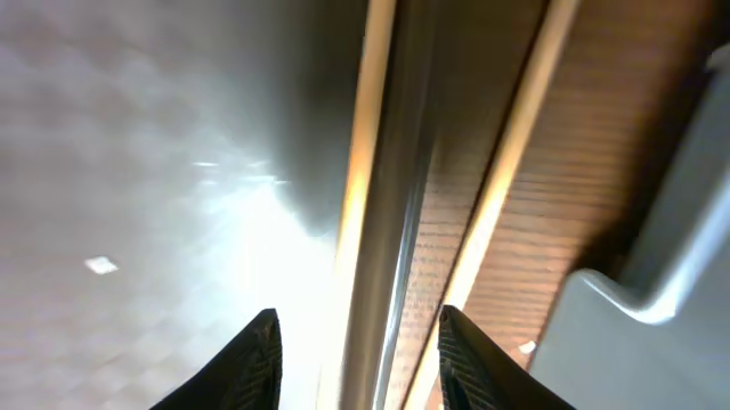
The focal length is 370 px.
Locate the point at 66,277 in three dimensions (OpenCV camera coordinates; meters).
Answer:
(-0.099, 0.025, 0.123)

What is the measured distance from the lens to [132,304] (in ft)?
0.420

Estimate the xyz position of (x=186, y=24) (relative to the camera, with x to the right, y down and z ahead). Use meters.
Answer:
(-0.045, -0.046, 0.095)

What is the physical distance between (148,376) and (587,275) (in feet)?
0.544

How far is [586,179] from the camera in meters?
0.119

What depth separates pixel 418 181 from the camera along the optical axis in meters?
0.115

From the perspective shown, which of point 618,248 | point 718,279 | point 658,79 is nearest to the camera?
point 718,279

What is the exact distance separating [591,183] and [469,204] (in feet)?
0.133

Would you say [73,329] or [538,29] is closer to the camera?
[538,29]

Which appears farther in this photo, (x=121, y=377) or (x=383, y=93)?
(x=121, y=377)

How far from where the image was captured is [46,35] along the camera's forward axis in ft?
0.310

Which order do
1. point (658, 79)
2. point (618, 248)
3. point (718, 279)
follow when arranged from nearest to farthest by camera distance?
1. point (718, 279)
2. point (658, 79)
3. point (618, 248)

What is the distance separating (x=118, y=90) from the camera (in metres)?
0.100

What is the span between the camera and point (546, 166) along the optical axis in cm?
11.7

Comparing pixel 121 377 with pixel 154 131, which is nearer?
pixel 154 131

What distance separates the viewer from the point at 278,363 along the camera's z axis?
9.1 centimetres

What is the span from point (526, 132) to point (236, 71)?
0.085 meters

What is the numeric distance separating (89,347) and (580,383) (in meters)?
0.176

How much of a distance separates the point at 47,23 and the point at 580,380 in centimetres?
19.2

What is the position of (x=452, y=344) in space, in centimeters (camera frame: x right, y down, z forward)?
(1.7, 2.6, 6.8)

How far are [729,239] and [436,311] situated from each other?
8.5 cm

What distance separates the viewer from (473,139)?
112 millimetres

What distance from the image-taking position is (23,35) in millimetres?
94
